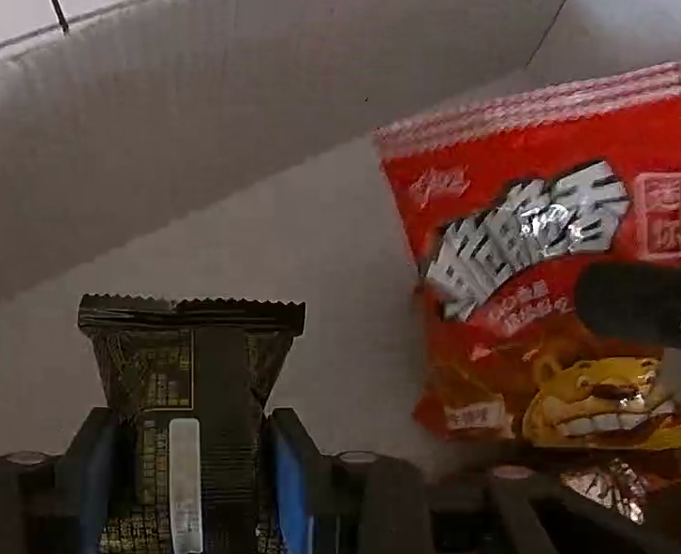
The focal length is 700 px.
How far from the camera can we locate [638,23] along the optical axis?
0.228m

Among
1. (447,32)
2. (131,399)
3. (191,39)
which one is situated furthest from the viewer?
(447,32)

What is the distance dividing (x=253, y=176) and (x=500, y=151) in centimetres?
9.7

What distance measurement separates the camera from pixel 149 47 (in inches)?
6.19

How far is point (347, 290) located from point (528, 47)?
131 mm

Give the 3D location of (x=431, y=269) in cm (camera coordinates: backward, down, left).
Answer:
(-20.7, -0.2, -2.7)

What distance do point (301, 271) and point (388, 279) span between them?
32 millimetres

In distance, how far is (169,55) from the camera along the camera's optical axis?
16.4cm

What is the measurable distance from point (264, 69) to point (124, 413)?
10.7 centimetres

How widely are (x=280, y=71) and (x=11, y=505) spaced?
15.2 centimetres

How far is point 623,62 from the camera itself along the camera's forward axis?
0.806 feet

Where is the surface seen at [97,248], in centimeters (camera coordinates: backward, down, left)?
(-22.9, -1.0, 8.2)

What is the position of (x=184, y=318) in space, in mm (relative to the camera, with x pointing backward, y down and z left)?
(-146, 9, 33)

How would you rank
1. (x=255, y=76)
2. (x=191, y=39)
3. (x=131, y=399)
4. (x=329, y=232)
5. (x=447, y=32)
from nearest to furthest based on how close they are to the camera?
(x=131, y=399)
(x=191, y=39)
(x=255, y=76)
(x=447, y=32)
(x=329, y=232)

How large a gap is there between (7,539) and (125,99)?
0.412ft

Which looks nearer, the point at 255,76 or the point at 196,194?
the point at 255,76

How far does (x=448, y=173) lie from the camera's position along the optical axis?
0.200 meters

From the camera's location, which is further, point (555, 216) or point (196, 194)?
point (196, 194)

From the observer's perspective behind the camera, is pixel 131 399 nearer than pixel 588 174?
Yes

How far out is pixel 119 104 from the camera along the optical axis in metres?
0.169

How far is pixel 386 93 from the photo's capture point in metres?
0.247

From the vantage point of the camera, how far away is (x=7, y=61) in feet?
0.447

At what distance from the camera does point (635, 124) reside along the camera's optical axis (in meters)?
0.172
